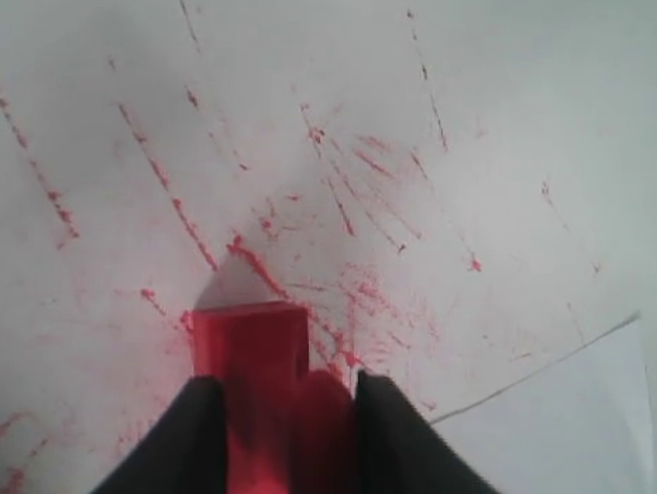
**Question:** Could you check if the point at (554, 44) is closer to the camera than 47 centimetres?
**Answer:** yes

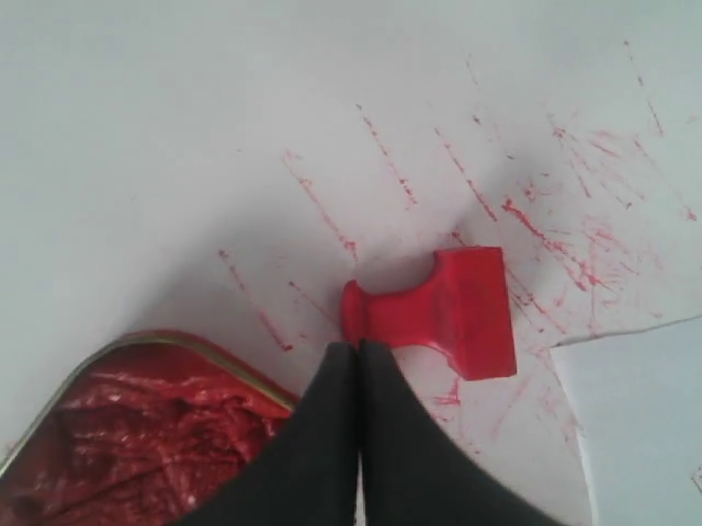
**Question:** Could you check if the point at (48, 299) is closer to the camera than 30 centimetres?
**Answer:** yes

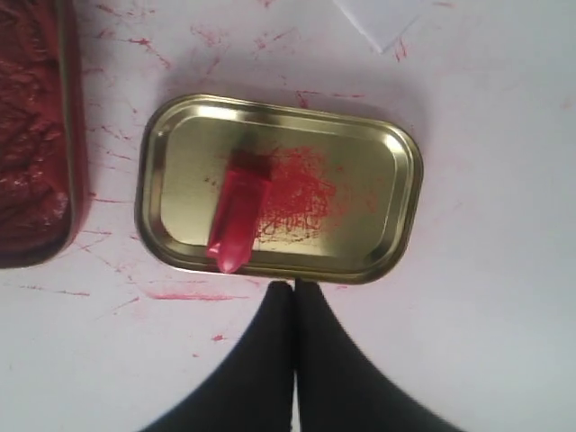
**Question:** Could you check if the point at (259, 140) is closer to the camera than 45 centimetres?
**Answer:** yes

